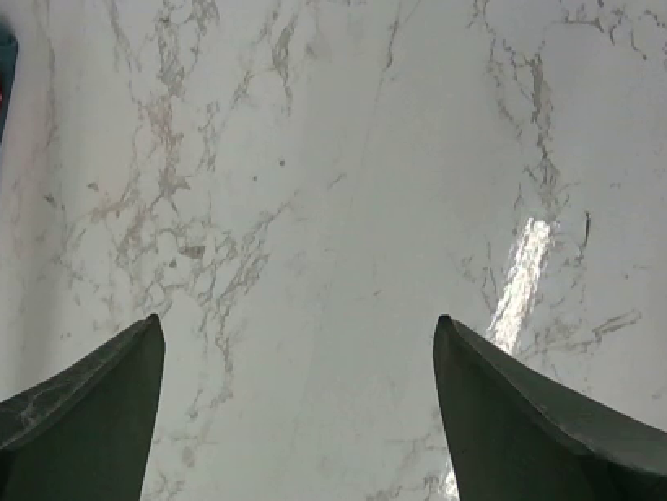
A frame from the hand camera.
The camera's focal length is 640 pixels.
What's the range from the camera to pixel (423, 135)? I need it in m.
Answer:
0.298 m
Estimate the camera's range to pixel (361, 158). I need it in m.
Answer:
0.321 m
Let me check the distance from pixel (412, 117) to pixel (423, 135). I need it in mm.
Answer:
11 mm
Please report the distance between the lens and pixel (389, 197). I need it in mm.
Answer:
311 mm
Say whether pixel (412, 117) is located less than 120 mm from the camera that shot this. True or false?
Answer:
false
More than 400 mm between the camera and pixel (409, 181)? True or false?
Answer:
false
